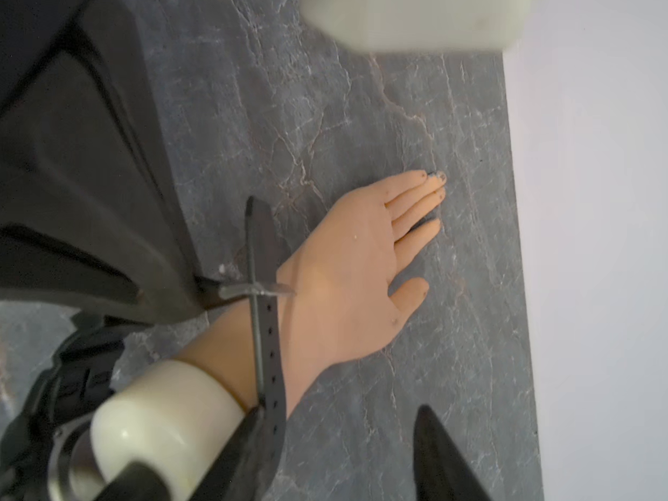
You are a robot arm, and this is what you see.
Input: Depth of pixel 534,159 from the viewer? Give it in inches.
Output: around 14.3 in
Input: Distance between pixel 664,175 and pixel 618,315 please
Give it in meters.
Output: around 0.123 m
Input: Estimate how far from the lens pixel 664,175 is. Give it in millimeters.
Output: around 298 mm
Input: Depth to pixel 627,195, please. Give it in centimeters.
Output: around 31.8 cm
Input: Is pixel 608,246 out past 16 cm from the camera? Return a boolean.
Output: true
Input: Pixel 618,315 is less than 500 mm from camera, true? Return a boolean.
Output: true
